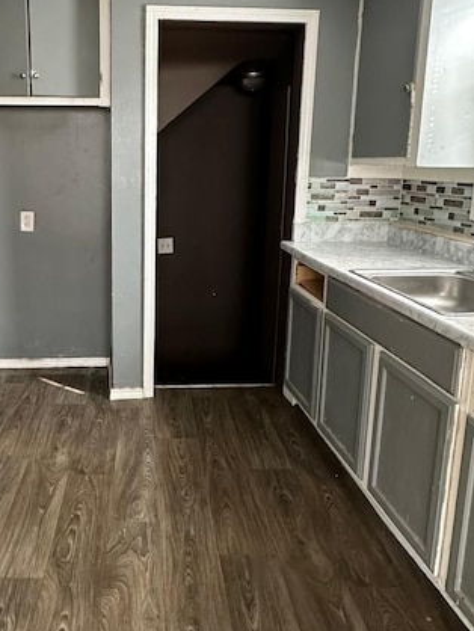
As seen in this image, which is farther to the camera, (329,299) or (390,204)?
(390,204)

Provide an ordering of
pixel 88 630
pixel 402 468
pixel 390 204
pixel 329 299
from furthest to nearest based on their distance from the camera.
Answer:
pixel 390 204, pixel 329 299, pixel 402 468, pixel 88 630

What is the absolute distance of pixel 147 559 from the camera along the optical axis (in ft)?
6.25

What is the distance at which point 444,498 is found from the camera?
5.86ft

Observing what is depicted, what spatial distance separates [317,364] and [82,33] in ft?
6.83

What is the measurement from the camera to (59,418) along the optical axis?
273 centimetres

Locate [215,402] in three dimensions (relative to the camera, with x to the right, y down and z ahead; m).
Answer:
(-0.15, 0.47, 3.06)

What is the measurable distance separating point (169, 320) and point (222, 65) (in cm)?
191

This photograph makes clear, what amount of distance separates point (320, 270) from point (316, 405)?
0.67m

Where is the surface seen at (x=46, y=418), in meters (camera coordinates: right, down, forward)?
(-1.03, 0.54, 2.72)

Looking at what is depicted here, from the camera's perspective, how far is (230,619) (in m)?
1.73

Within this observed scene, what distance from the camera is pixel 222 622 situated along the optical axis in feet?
5.62

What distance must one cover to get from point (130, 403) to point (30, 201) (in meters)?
1.37

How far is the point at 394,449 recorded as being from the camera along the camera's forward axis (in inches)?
80.5

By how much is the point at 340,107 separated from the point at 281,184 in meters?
0.63

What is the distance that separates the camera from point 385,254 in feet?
8.86

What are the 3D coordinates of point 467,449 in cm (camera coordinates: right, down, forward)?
(63, 36, 168)

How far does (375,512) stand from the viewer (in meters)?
2.29

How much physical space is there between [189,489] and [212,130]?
251cm

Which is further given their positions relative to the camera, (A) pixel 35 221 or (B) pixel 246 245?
(B) pixel 246 245

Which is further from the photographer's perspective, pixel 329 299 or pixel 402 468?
pixel 329 299

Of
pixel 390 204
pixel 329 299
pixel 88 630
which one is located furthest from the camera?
pixel 390 204

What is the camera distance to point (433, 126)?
2313 mm
